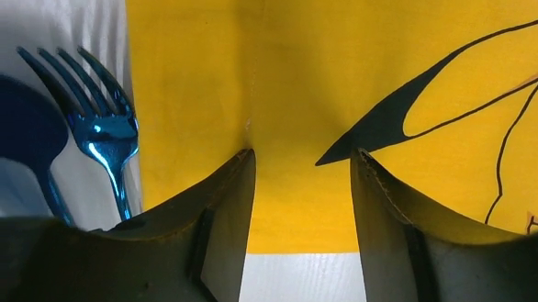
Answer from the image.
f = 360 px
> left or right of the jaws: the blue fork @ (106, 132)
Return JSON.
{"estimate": "left"}
